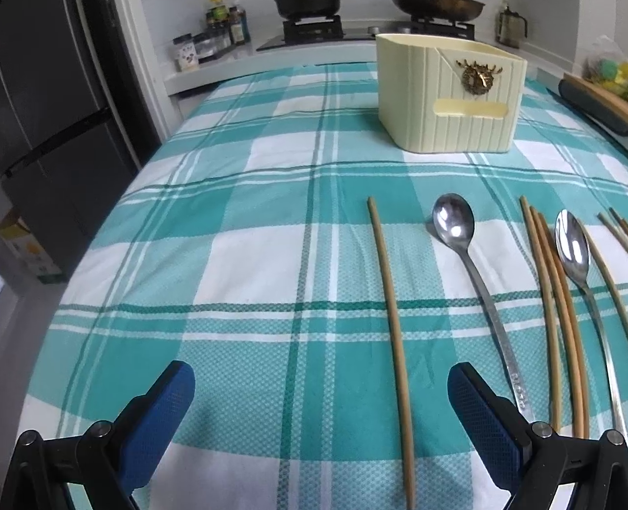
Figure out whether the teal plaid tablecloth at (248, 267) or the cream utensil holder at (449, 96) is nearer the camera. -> teal plaid tablecloth
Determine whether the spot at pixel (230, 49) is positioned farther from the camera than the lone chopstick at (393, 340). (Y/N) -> Y
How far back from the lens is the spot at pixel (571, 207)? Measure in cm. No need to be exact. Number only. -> 23
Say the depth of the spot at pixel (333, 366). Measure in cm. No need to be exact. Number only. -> 16
